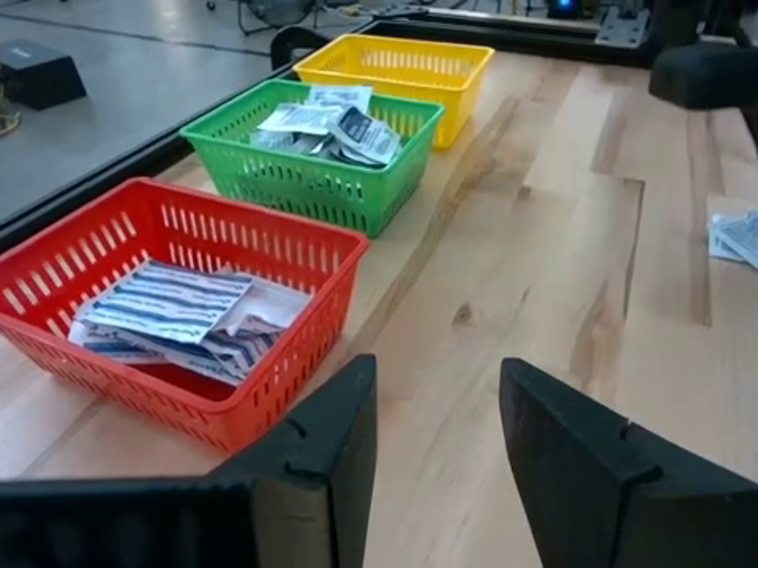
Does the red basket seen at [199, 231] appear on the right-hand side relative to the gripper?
No
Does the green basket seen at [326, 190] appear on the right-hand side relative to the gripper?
No
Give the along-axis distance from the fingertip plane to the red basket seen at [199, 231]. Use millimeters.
Around 184 millimeters forward.
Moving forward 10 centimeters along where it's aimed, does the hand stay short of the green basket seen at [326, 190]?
Yes
